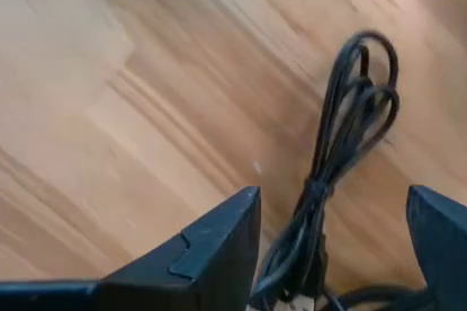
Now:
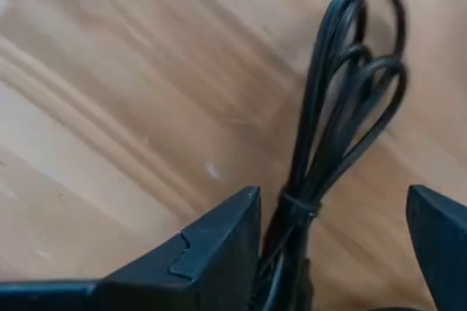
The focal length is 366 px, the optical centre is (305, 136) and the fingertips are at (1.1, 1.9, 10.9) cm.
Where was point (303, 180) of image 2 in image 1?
[321, 170]
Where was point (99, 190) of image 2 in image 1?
[175, 177]
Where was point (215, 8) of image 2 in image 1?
[266, 52]
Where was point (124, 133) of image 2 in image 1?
[198, 137]
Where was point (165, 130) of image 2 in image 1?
[226, 135]
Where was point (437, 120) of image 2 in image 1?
[426, 135]
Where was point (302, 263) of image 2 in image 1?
[318, 235]
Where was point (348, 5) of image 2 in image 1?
[353, 49]
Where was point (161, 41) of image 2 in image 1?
[228, 73]
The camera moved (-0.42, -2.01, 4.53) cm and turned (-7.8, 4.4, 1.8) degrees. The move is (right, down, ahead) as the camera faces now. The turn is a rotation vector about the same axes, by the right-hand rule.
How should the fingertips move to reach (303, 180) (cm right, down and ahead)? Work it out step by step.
Match in image 1: (321, 170)
Lens distortion: small
With the camera's turn undone = (321, 170) rotated by (7.8, -4.4, -1.8) degrees = (293, 120)
Parallax in y = 120 − 180 = -60 px
Pixels from centre = 120 − 136 = -16 px
Depth = (focal length × move down − pixels from centre × move ahead) ÷ parallax = (366 × (-2.01) − (-16) × 4.53) ÷ (-60) = (-735.66 − (-72.48)) ÷ (-60) = -663.18 ÷ (-60) = 11.1 cm
Right of the camera = (x − centre x) × depth ÷ focal length = (303 − 305) × 11.1 ÷ 366 = -0.1 cm
Down from the camera = (y − centre y) × depth ÷ focal length = (180 − 136) × 11.1 ÷ 366 = 1.3 cm
Offset = (right, down, depth) − fingertips = (-0.1, 1.3, 11.1) − (1.1, 1.9, 10.9) = (-1.2, -0.6, 0.2) cm
Between the fingers? yes
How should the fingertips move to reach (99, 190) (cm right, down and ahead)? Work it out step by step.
Match in image 1: (175, 177)
Lens distortion: small
With the camera's turn undone = (175, 177) rotated by (7.8, -4.4, -1.8) degrees = (144, 132)
Parallax in y = 132 − 190 = -58 px
Pixels from centre = 132 − 136 = -4 px
Depth = (focal length × move down − pixels from centre × move ahead) ÷ parallax = (366 × (-2.01) − (-4) × 4.53) ÷ (-58) = (-735.66 − (-18.12)) ÷ (-58) = -717.54 ÷ (-58) = 12.4 cm
Right of the camera = (x − centre x) × depth ÷ focal length = (99 − 305) × 12.4 ÷ 366 = -7.0 cm
Down from the camera = (y − centre y) × depth ÷ focal length = (190 − 136) × 12.4 ÷ 366 = 1.8 cm
Offset = (right, down, depth) − fingertips = (-7.0, 1.8, 12.4) − (1.1, 1.9, 10.9) = (-8.1, -0.1, 1.5) cm
Between the fingers? no
